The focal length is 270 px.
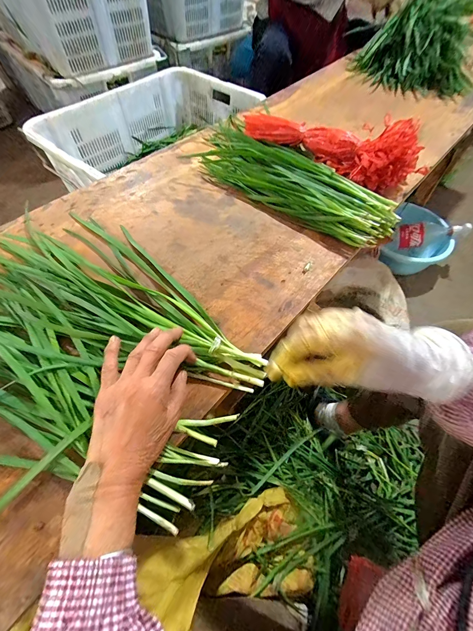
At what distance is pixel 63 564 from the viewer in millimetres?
175

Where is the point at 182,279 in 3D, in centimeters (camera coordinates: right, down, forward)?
(-7.8, -5.1, 39.3)

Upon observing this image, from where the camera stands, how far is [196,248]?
432 mm

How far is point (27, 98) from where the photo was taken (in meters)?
1.384

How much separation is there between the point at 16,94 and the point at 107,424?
1.911m

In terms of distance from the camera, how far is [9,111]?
1365 millimetres

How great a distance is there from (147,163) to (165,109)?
0.721 meters

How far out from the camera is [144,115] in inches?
39.65

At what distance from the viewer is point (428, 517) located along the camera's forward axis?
573mm

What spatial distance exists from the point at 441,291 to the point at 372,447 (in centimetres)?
60.4

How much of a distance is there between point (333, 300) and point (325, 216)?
1.413 ft

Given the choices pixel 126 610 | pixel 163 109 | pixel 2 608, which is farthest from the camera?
pixel 163 109

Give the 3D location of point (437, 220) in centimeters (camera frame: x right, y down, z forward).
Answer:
(67.9, -31.9, 92.0)

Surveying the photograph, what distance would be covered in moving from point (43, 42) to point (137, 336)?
118.2cm

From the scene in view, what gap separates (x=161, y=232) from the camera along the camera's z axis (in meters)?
0.447

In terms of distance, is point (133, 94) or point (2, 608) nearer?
point (2, 608)

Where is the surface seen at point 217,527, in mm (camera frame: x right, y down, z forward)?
(-38, 417, 538)

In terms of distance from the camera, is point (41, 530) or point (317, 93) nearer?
point (41, 530)

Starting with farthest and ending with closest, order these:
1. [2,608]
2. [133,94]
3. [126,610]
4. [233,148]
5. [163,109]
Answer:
1. [163,109]
2. [133,94]
3. [233,148]
4. [2,608]
5. [126,610]

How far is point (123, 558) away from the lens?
186 millimetres

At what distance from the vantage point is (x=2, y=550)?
24.0cm

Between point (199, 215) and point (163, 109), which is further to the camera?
point (163, 109)

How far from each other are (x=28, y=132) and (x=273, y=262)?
2.747 ft
